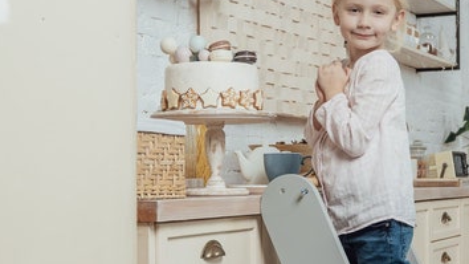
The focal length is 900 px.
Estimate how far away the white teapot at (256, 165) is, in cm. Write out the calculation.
Edge pixels: (256, 146), (256, 186)
Real span ~ 10.7 cm
Apparent span = 186 - 146 = 40 px
Distance = focal length * real span / apparent span = 900 * 10.7 / 40 = 240.8 cm
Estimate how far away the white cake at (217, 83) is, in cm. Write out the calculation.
Edge pixels: (164, 86), (260, 86)
Real span ~ 20.5 cm
Apparent span = 260 - 164 = 96 px
Distance = focal length * real span / apparent span = 900 * 20.5 / 96 = 192.2 cm
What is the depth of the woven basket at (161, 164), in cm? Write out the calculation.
Edge pixels: (159, 132), (159, 199)
Real span ~ 12.7 cm
Apparent span = 199 - 132 = 67 px
Distance = focal length * real span / apparent span = 900 * 12.7 / 67 = 170.6 cm
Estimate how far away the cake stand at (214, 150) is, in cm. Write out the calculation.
Edge pixels: (153, 116), (275, 116)
Real span ~ 27.0 cm
Apparent span = 275 - 153 = 122 px
Distance = focal length * real span / apparent span = 900 * 27.0 / 122 = 199.2 cm
